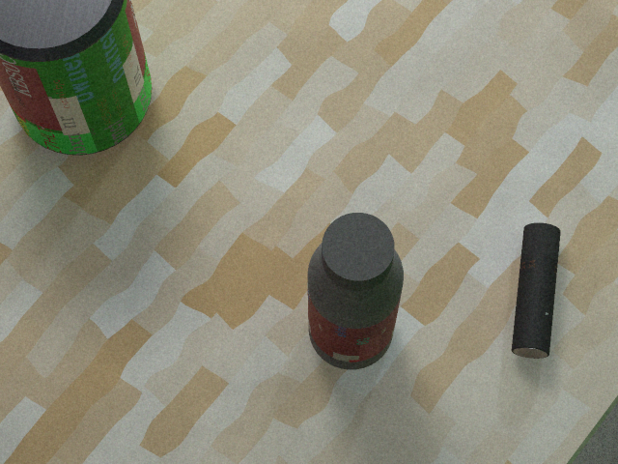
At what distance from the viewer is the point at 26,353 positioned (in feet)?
2.098

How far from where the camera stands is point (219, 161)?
26.59 inches

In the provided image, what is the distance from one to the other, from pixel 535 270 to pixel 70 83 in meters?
0.240

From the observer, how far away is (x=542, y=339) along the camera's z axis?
622 millimetres

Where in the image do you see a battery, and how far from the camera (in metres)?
(536, 291), 0.630 metres

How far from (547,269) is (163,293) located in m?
0.190

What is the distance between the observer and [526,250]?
64.1 centimetres

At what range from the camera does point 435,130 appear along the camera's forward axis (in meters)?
0.681

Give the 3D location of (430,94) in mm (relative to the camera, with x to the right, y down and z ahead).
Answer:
(64, -73, 689)

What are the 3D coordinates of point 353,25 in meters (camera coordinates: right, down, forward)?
(0.024, -0.112, 0.704)

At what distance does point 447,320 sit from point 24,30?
24.6 centimetres

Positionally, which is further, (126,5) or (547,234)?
(547,234)

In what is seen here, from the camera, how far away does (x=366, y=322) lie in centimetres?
56.3

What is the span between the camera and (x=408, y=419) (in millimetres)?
627

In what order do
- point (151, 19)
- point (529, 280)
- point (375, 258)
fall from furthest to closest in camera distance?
point (151, 19) > point (529, 280) > point (375, 258)

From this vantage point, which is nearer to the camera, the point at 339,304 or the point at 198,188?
the point at 339,304

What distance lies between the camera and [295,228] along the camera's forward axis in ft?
2.172

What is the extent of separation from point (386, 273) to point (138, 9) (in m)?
0.254
